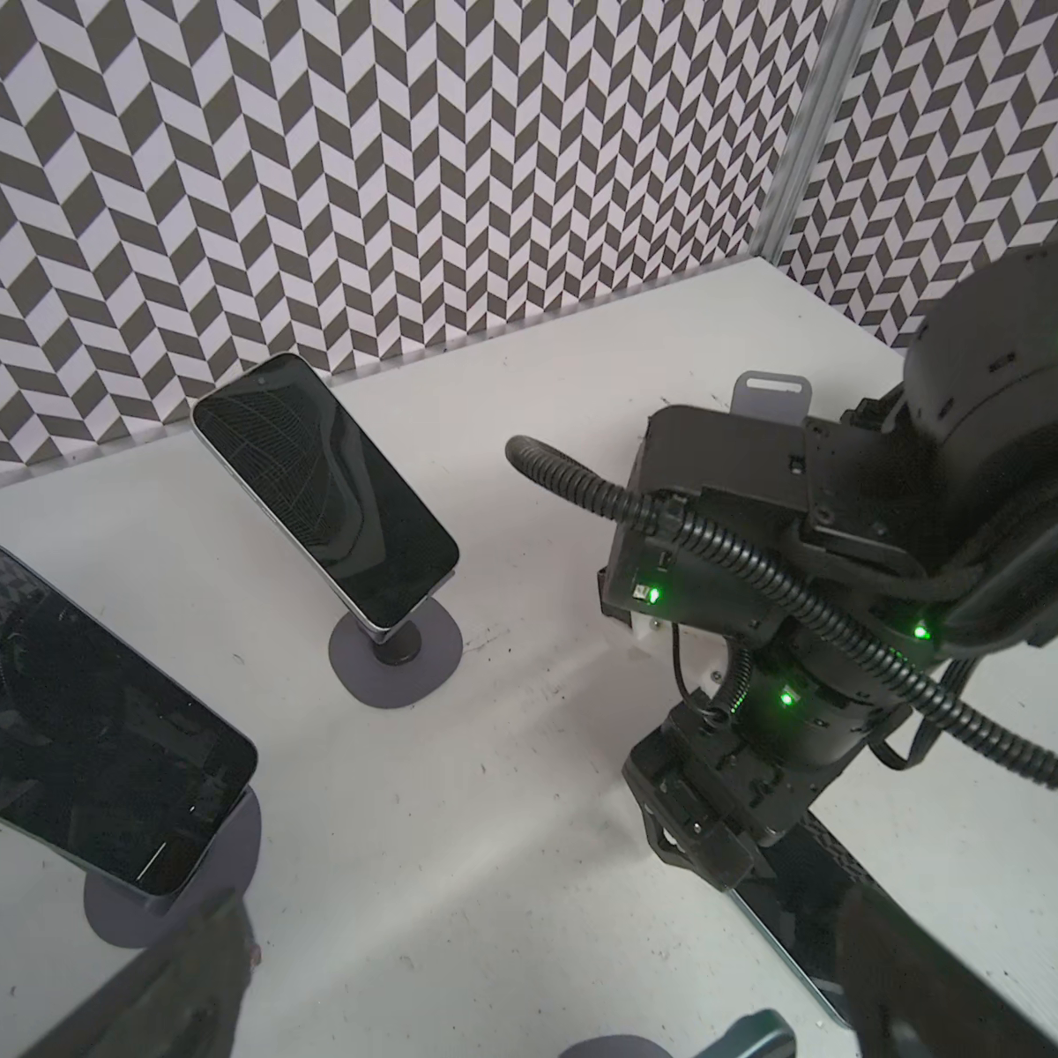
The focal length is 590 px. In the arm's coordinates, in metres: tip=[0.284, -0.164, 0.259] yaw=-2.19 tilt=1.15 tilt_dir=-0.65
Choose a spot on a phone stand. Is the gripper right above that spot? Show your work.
Phone stand: pixel (389, 674)
Going straight down, the gripper lands at: (490, 1038)
Error right in the image ≈ -0.071 m
Error up in the image ≈ 0.179 m
Image right, in the arm's axes = (cos(yaw), sin(yaw)) = (cos(-2.19), sin(-2.19)) = (-0.580, -0.814)
Image up, in the arm's axes = (-sin(yaw), cos(yaw)) = (0.814, -0.580)
Move = error right × image right + error up × image up = -0.071 × (-0.580, -0.814) + 0.179 × (0.814, -0.580) = (0.187, -0.046) m
Target = tip + move = (0.284, -0.164) + (0.187, -0.046) = (0.471, -0.210) m
Length of the move = √(0.187² + (-0.046)²) = 0.193 m
Lined up (within 0.02 m)? 0.193 ≥ 0.02, so no
